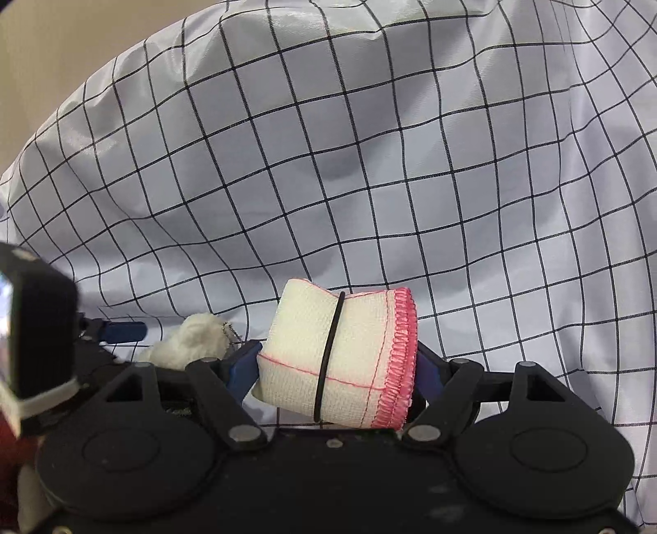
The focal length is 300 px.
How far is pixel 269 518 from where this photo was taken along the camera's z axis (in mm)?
35

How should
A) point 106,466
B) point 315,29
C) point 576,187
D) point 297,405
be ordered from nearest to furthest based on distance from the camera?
point 106,466 → point 297,405 → point 315,29 → point 576,187

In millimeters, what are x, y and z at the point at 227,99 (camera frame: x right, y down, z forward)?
(-75, -118, 179)

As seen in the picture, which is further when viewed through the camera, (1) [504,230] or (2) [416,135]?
(1) [504,230]

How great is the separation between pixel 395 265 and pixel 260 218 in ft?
0.375

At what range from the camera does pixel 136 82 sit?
0.535 ft

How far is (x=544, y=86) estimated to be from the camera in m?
0.160

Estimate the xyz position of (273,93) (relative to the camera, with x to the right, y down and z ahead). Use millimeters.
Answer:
(-42, -120, 180)

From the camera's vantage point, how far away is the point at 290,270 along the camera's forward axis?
0.270m

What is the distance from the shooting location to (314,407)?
0.369 ft

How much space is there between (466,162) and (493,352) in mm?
154

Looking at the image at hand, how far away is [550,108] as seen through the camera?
170 mm

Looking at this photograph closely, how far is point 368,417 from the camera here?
10.7 cm

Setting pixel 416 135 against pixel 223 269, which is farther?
pixel 223 269

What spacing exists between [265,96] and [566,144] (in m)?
0.239

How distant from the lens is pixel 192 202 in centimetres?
21.8

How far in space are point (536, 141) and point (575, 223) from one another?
0.079 m

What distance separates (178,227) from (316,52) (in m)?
0.173

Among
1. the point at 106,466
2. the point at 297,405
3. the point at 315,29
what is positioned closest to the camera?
the point at 106,466

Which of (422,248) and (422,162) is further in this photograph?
(422,248)

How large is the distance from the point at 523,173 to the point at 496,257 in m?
0.075

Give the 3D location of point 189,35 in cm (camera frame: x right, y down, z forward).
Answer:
(-10.6, -17.0, 15.4)

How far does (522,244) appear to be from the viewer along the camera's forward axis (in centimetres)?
22.6
